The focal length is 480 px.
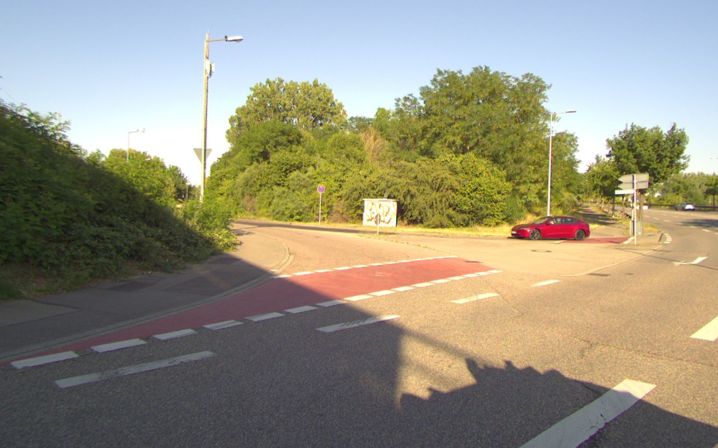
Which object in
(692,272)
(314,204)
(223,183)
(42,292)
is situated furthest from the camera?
(223,183)

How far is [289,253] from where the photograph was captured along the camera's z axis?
1478cm

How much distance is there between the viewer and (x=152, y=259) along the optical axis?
1036 cm

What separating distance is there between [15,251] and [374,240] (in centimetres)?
1511

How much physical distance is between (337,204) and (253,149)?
15167 millimetres

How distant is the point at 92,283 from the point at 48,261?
82 cm

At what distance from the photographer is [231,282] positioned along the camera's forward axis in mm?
9591

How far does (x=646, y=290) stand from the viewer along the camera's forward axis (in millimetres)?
9962

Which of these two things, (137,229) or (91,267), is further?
(137,229)

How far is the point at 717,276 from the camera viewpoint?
1238cm

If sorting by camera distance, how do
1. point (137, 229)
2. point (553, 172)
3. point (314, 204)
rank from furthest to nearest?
point (553, 172)
point (314, 204)
point (137, 229)

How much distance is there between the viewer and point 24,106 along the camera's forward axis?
11489mm

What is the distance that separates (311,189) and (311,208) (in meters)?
2.06

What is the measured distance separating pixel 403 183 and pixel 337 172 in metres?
8.77

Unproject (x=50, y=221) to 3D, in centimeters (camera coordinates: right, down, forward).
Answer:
(-575, -4, 873)

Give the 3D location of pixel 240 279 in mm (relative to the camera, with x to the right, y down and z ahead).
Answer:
(-2463, 1100, 9876)

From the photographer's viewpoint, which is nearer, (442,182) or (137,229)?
(137,229)

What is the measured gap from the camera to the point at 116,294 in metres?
7.90

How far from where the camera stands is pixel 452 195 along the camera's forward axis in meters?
35.9

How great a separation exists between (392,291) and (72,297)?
5369 millimetres

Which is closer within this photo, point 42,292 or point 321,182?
point 42,292

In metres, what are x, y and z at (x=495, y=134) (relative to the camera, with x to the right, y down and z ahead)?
(11.89, -7.54, 42.69)

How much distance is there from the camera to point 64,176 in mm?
9303
